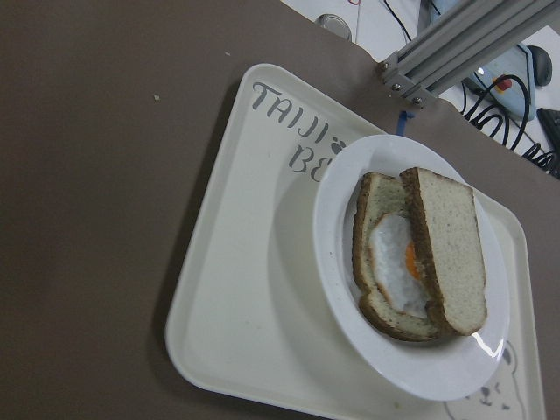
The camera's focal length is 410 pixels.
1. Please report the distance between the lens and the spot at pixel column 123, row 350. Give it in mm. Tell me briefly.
Looks like 233 millimetres.
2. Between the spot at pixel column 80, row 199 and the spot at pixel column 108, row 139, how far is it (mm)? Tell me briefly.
About 45 millimetres, straight-line.
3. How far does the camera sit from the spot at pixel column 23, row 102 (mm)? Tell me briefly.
It's 243 millimetres away.
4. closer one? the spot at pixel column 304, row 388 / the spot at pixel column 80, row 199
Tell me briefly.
That's the spot at pixel column 80, row 199.
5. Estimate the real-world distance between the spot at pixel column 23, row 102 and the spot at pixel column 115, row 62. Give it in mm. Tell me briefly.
Best guess: 68 millimetres.
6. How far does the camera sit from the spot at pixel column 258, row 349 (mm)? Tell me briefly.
275 millimetres from the camera.
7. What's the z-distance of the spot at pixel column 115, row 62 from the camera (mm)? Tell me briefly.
Approximately 282 millimetres.
